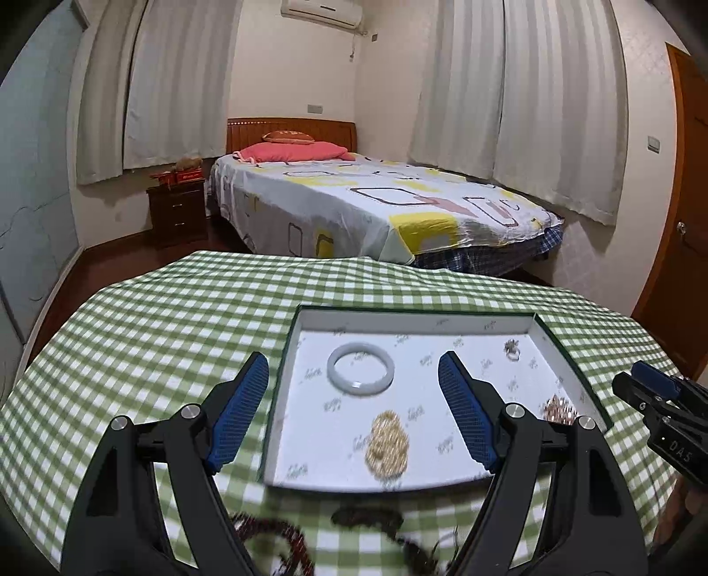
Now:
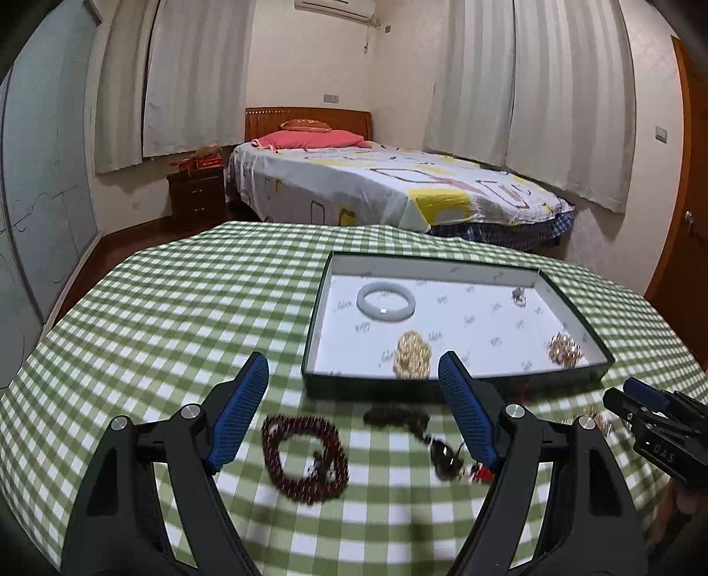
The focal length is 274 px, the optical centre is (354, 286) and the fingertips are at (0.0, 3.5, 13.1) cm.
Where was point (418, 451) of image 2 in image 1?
[390, 552]
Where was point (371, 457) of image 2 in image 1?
[340, 558]
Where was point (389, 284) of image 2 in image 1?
[364, 345]
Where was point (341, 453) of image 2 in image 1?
[307, 559]
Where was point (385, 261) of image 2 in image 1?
[361, 315]
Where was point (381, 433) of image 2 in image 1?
[351, 533]
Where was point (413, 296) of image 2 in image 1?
[392, 360]
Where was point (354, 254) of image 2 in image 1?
[326, 308]
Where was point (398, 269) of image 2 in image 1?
[376, 323]
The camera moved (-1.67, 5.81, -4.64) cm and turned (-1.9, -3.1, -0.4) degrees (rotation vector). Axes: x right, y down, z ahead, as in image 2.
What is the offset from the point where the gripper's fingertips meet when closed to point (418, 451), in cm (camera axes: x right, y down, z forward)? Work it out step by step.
In image 1: (390, 552)
Lens distortion: too large to triangulate
Estimated depth ≈ 16.9 cm
Right of the camera ≈ 4.7 cm
Down from the camera ≈ 12.1 cm
From the fingertips = (right, down, depth) - fingertips = (4.7, 12.1, 16.9) - (0.0, 3.5, 13.1) = (4.7, 8.6, 3.8) cm
Would closing now pinch that exact spot? no
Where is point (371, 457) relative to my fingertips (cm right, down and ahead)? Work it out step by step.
In image 1: (340, 558)
Lens distortion: too large to triangulate
Estimated depth ≈ 16.6 cm
Right of the camera ≈ 1.2 cm
Down from the camera ≈ 12.1 cm
From the fingertips = (right, down, depth) - fingertips = (1.2, 12.1, 16.6) - (0.0, 3.5, 13.1) = (1.2, 8.6, 3.5) cm
Would closing now pinch that exact spot? no
